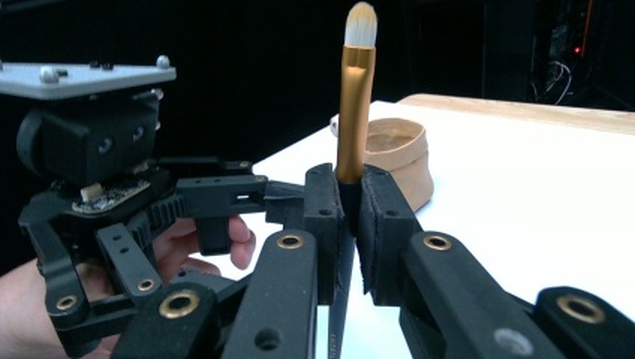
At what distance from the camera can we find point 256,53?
1.056 meters

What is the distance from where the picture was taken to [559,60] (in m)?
1.549

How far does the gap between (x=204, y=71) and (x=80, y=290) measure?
1.001m

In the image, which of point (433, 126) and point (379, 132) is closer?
point (379, 132)

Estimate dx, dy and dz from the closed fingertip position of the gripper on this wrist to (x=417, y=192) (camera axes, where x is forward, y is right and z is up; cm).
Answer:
(18.2, 8.2, -0.5)

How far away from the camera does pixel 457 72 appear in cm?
133.0

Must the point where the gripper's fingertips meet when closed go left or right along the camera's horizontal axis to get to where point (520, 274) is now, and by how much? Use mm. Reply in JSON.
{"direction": "right", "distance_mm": 132}

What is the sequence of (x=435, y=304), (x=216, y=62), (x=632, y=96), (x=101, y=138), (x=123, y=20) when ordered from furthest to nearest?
(x=632, y=96) → (x=216, y=62) → (x=123, y=20) → (x=101, y=138) → (x=435, y=304)

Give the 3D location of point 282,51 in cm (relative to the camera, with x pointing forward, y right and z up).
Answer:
(109.2, -11.5, 43.0)

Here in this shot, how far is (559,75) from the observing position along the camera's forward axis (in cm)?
155.6

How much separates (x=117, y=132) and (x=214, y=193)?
0.054m

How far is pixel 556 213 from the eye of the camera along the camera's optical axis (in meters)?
0.261

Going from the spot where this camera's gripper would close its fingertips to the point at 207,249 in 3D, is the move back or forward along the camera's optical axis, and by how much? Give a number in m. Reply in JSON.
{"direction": "forward", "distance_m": 0.076}

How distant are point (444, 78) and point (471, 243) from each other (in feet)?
4.230

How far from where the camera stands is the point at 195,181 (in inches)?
7.02

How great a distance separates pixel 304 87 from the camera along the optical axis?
117.0 centimetres

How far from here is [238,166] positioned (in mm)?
194

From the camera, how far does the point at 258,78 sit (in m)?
1.081

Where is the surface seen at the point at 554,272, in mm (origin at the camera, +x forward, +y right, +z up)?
(217, 160, -63)

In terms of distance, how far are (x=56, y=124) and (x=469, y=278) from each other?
0.521 feet

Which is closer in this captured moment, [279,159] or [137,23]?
[279,159]

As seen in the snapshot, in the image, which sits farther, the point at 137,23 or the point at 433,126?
the point at 137,23

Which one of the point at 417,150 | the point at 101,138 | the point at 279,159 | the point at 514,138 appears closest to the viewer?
the point at 101,138

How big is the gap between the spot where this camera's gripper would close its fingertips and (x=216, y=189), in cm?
8.7

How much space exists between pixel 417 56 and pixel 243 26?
764 millimetres

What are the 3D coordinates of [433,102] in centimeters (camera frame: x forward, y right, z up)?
(57.5, 20.7, 13.6)

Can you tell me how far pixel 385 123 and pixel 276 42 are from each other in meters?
0.874
